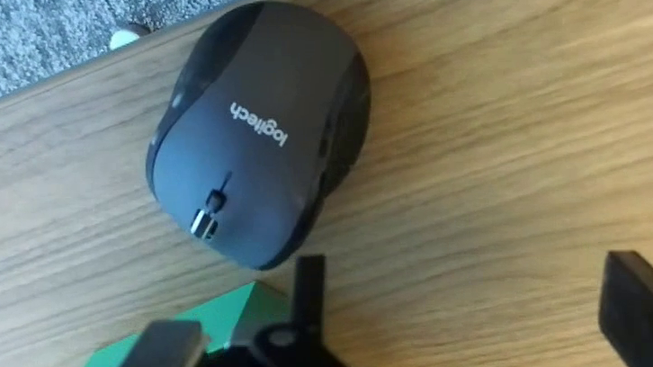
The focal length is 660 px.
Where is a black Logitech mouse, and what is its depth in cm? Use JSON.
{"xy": [255, 147], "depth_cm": 21.4}
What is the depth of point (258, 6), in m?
0.21
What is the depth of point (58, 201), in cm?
28.5
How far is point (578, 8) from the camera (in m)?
0.21
